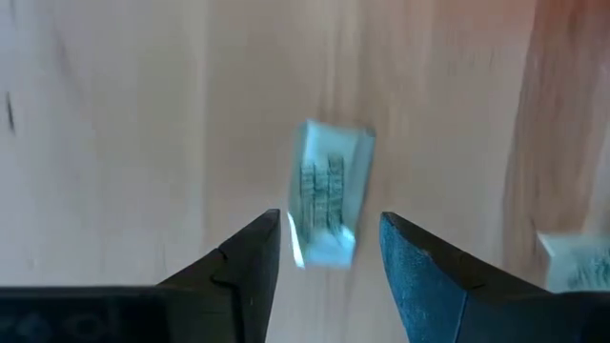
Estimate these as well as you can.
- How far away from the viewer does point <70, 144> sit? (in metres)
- Close to 0.126 metres.
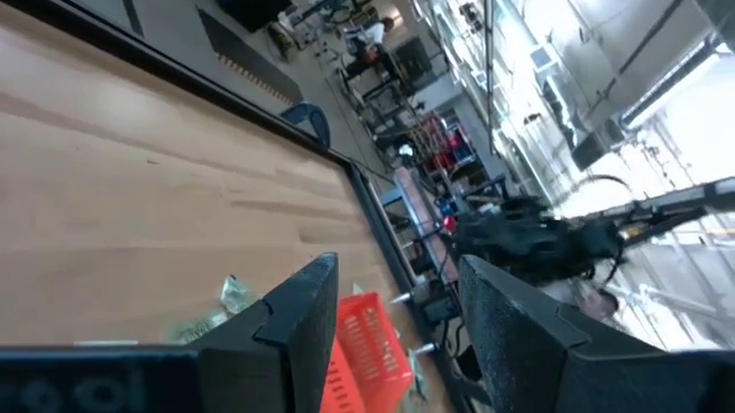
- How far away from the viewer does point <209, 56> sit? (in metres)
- Close to 2.537 metres.
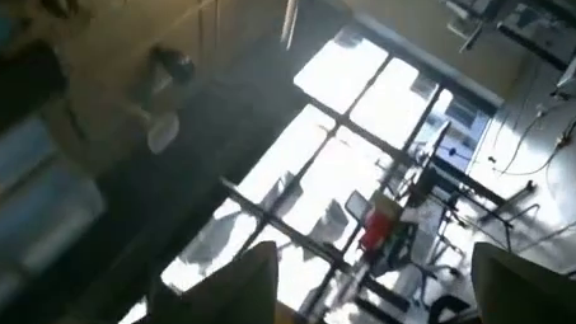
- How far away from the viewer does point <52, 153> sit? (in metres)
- Close to 2.866 metres.
